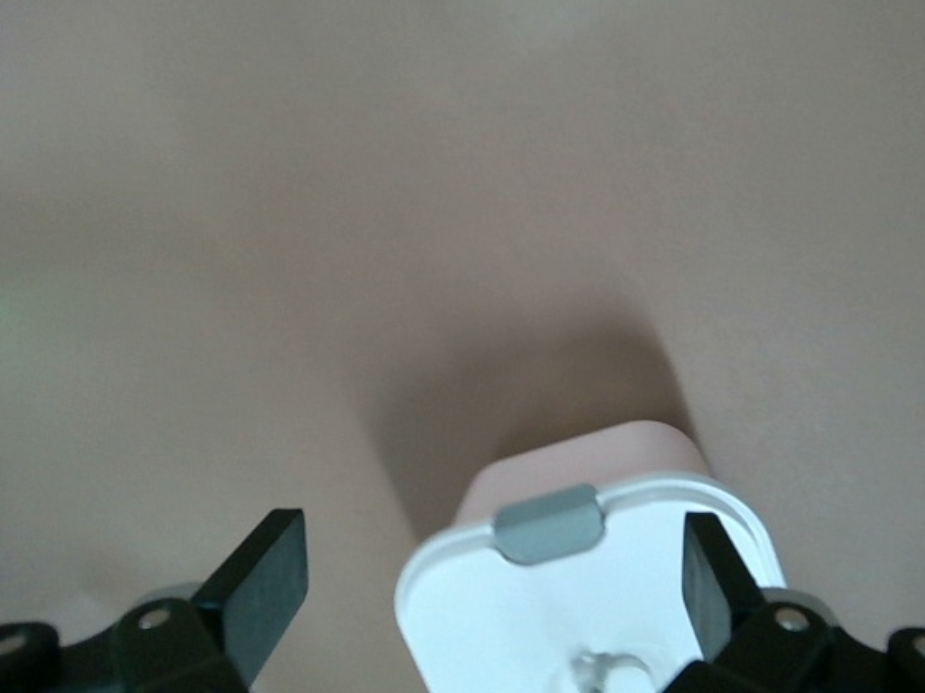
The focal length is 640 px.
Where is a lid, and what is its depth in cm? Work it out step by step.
Pixel: (553, 597)
Endpoints: (399, 623), (777, 563)
Span in pixels = √((777 − 399)² + (623 − 563)²) = 383 px
Actual span ≈ 23.5 cm
Distance from the camera = focal length × actual span / span in pixels = 640 × 23.5 / 383 = 39.3 cm
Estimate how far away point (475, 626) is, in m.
0.40
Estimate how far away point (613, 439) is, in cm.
47.8
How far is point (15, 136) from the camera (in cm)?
49.3
